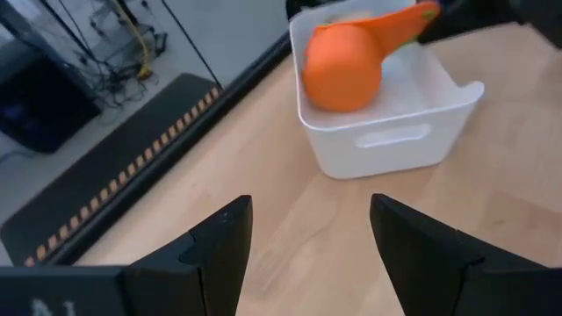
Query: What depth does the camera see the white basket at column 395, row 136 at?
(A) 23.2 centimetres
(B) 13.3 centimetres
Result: (A) 23.2 centimetres
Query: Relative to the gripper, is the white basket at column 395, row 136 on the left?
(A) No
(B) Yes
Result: (A) No
